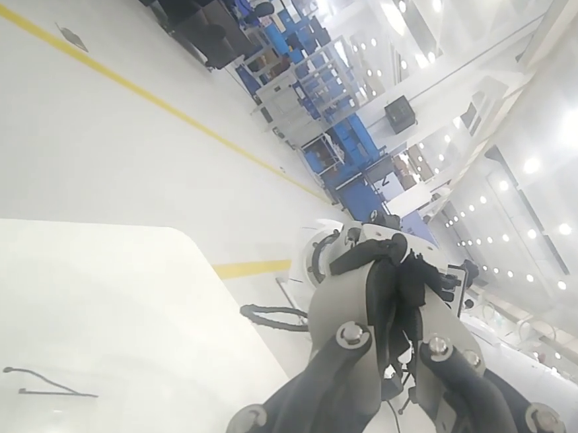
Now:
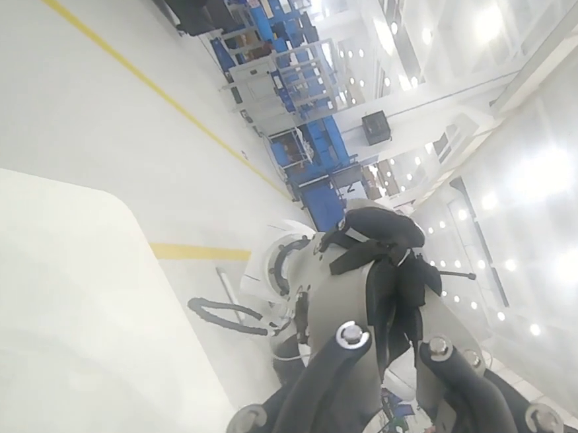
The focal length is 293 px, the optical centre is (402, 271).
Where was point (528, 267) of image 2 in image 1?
out of view
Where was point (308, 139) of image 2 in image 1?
[337, 141]
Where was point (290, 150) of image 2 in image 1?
[323, 156]
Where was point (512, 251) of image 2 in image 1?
[566, 214]
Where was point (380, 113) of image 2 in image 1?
[402, 99]
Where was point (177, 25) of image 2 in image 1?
[205, 62]
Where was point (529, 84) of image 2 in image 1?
[559, 25]
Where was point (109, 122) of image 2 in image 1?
[166, 165]
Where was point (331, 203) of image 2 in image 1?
[369, 199]
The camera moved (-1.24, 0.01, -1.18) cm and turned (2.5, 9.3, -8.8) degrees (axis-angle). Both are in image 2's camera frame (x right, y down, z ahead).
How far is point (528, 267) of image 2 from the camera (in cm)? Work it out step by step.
Same point in image 1: out of view, so can't triangulate
Depth by eye ≈ 939.7 cm
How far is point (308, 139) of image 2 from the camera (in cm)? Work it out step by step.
Same point in image 1: (337, 141)
Lens distortion: small
Corrected for the turn = (337, 141) rotated by (-2.5, -9.3, 8.8) degrees = (308, 138)
Parallax in y = 138 - 139 = -1 px, too small to triangulate
Depth by eye ≈ 643.6 cm
